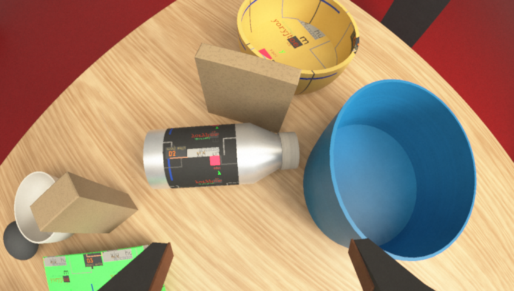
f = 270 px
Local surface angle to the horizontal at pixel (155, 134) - 36°
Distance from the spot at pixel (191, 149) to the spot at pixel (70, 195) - 89 mm
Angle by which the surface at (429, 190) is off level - 87°
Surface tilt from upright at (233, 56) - 90°
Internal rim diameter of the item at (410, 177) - 123 mm
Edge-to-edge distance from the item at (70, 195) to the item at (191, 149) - 26 mm
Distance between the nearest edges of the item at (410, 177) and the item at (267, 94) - 31 mm
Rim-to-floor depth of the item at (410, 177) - 79 mm
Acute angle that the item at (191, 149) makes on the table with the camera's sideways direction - 5°
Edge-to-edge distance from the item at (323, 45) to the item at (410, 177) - 32 mm
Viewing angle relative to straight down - 18°
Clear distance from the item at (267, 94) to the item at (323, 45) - 22 mm
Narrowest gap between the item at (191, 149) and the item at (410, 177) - 9 mm
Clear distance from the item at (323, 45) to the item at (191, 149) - 42 mm
